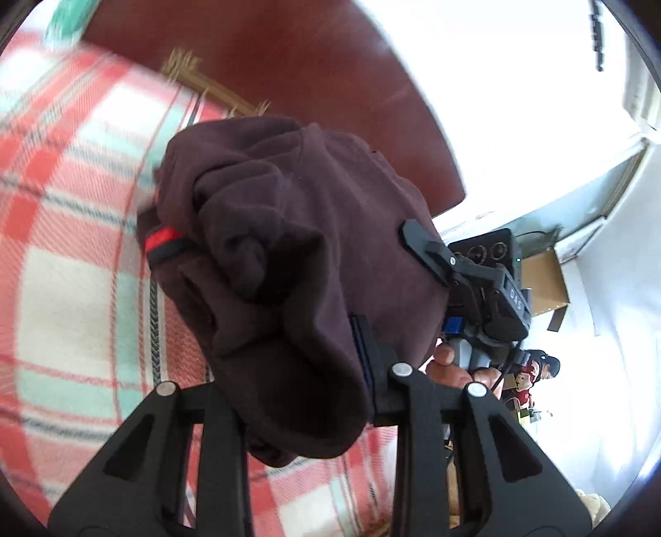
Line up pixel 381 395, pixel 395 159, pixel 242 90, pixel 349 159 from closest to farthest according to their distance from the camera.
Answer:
pixel 381 395, pixel 349 159, pixel 242 90, pixel 395 159

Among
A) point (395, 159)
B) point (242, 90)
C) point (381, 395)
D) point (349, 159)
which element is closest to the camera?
point (381, 395)

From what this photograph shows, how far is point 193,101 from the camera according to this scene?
0.245 m

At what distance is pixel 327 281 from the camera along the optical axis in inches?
3.37

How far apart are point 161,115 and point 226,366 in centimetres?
26.6

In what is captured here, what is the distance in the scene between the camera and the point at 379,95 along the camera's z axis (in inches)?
13.09

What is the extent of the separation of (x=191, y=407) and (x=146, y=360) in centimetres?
9.8

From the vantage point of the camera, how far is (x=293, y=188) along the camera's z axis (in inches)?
3.91

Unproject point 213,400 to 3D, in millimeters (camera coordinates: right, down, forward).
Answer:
(-34, 42, 66)

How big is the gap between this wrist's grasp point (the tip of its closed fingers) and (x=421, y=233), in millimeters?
75

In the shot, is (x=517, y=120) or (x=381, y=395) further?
(x=517, y=120)

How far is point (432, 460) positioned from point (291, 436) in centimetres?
4.3

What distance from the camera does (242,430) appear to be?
6.0 cm

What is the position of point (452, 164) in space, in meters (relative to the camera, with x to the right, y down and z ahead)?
(0.291, -0.226, 0.485)

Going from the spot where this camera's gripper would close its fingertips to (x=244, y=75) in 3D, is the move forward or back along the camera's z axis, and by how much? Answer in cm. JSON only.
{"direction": "forward", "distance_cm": 14.2}

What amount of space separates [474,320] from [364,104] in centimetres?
35.8

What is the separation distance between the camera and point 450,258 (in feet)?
0.430

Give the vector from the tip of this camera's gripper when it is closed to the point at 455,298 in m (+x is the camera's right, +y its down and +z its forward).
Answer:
(0.085, -0.014, 0.015)

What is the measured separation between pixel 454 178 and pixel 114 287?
647 mm

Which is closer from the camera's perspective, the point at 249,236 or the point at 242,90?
the point at 249,236

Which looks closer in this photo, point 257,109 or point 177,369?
point 177,369

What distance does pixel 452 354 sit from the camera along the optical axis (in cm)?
15.2

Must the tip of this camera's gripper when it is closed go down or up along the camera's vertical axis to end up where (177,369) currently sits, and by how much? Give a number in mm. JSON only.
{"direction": "down", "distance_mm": 38}

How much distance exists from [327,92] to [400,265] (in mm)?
330

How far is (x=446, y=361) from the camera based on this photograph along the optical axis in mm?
151

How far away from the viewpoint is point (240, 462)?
46 mm

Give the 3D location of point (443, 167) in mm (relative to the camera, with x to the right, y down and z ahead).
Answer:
(272, -219, 493)
